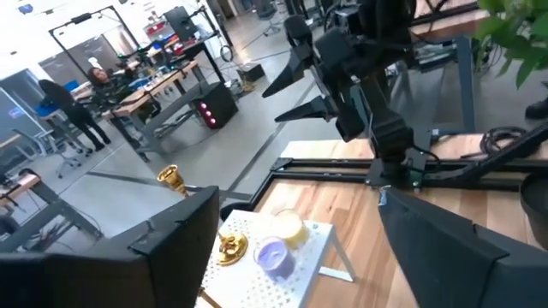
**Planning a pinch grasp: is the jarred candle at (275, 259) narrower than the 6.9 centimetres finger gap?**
Yes

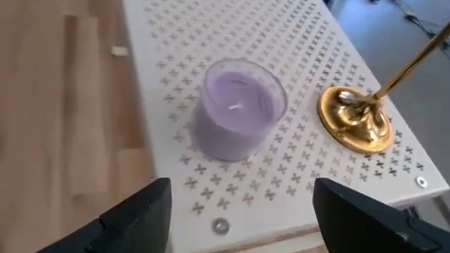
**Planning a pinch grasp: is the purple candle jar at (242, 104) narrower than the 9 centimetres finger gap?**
Yes

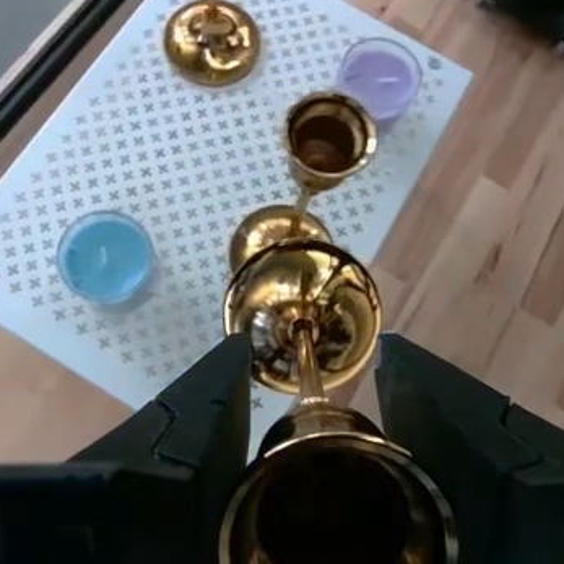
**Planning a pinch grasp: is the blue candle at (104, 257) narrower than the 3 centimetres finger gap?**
No

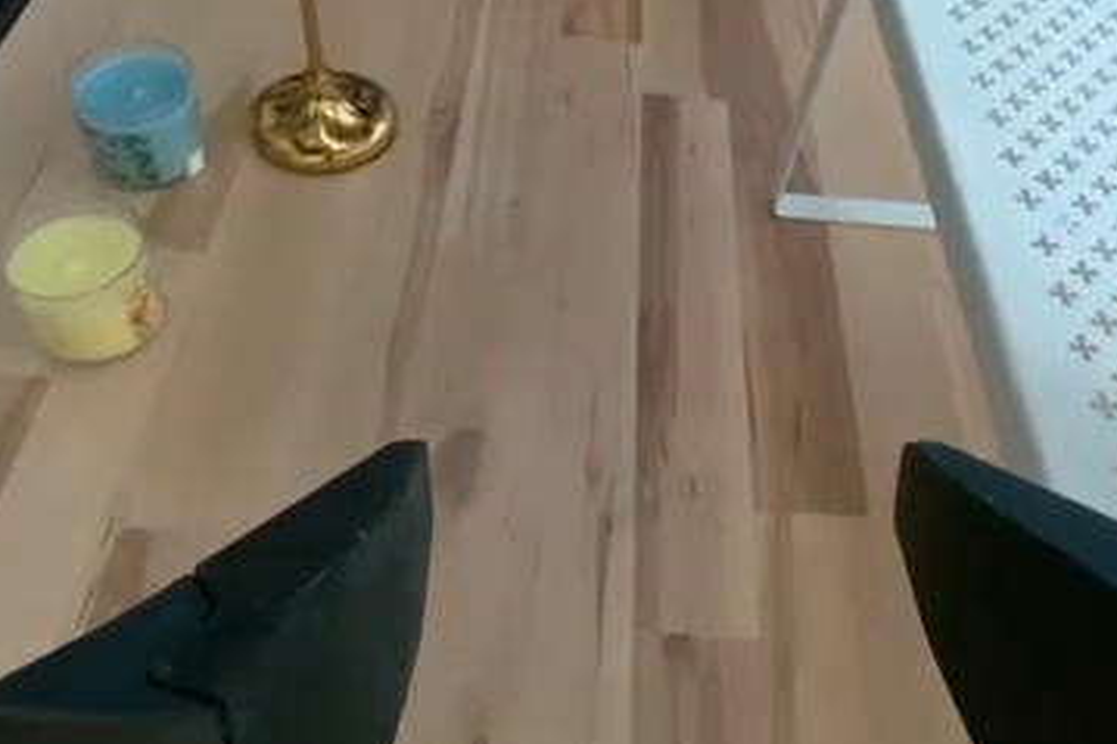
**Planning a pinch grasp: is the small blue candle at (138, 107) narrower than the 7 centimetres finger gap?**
Yes

